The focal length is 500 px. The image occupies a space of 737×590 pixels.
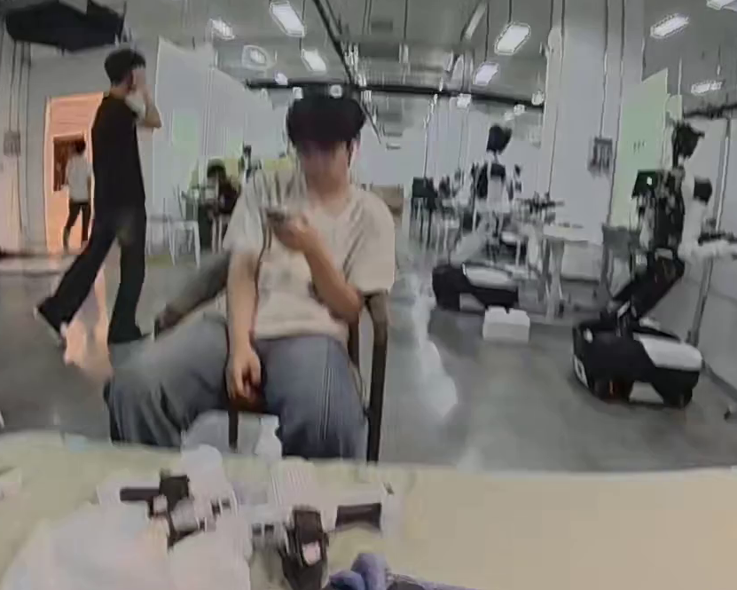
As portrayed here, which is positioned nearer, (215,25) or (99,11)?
(99,11)

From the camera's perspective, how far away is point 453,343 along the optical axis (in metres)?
3.334

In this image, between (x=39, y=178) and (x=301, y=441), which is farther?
(x=39, y=178)

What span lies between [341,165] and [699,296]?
302.6 cm

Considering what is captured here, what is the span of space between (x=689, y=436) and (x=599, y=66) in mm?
4894

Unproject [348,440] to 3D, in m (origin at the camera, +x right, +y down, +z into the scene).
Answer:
(-0.041, 0.288, 0.970)

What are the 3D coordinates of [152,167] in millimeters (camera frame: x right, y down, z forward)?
(-3030, -1877, 6623)

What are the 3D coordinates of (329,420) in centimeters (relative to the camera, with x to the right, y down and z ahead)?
(-8.1, 25.8, 100.9)

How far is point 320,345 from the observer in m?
1.233

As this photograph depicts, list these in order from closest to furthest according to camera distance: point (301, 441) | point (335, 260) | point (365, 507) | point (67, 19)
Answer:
point (365, 507) → point (301, 441) → point (335, 260) → point (67, 19)

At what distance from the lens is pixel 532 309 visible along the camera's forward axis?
392.7 cm

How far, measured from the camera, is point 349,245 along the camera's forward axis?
4.672 ft

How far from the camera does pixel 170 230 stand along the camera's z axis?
633.0 centimetres

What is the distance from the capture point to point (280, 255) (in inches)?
53.63

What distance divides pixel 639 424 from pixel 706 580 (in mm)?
1846

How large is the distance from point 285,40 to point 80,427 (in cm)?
684.5

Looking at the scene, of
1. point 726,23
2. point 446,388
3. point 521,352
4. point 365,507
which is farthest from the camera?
point 726,23

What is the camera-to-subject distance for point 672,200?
2.275 m

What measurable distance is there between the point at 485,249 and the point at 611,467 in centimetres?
268.3

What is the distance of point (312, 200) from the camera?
56.47 inches

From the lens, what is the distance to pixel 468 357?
3059 millimetres

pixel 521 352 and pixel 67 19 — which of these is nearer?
pixel 521 352

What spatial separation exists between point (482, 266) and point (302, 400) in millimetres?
3287
